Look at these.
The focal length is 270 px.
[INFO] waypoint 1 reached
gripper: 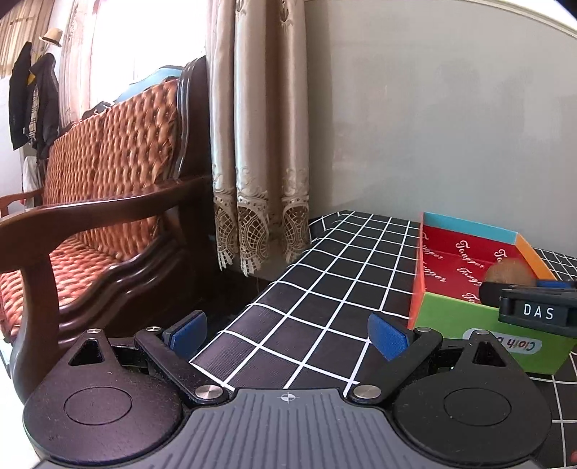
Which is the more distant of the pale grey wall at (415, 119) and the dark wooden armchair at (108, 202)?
the pale grey wall

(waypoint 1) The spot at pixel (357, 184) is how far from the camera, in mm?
about 586mm

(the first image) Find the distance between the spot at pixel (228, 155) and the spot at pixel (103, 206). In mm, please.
about 260mm

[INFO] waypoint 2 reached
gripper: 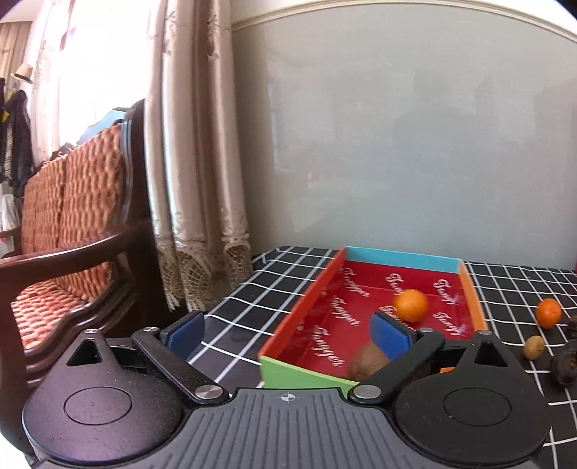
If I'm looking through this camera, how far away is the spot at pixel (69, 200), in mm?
about 697mm

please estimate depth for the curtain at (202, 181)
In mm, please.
about 529mm

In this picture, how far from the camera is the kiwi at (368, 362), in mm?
about 181mm

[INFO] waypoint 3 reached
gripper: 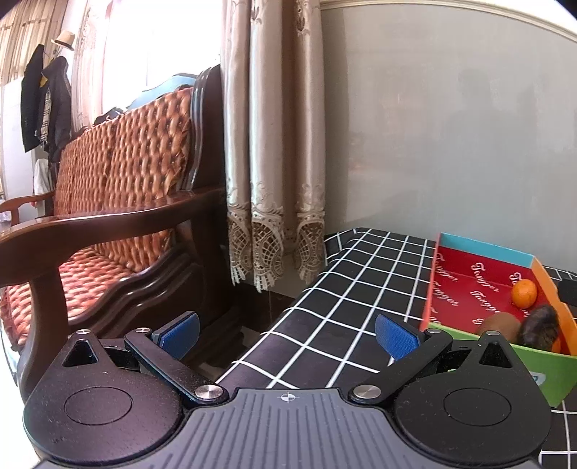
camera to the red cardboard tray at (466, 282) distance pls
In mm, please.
about 326mm

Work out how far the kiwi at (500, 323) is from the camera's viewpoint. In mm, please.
about 173mm

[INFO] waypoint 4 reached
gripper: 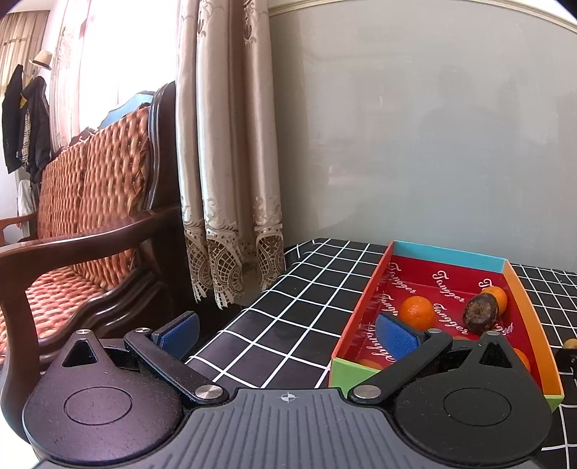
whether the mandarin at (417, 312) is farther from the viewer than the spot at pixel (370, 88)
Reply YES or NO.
NO

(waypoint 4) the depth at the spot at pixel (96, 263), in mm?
about 701mm

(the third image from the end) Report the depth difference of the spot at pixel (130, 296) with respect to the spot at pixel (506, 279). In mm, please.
about 236mm

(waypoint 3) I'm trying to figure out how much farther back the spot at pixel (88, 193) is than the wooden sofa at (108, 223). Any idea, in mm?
about 530mm

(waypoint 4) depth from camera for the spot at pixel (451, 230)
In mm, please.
about 458mm

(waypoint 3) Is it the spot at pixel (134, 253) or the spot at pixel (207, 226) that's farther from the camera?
the spot at pixel (134, 253)

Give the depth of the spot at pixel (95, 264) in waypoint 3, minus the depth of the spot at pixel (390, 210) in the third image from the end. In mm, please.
219mm

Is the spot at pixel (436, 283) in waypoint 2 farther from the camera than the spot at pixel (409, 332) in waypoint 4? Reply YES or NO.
YES

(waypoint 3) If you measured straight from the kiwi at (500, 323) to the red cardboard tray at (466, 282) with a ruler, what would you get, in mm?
about 170mm

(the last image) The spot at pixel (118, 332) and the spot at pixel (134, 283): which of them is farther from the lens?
the spot at pixel (134, 283)

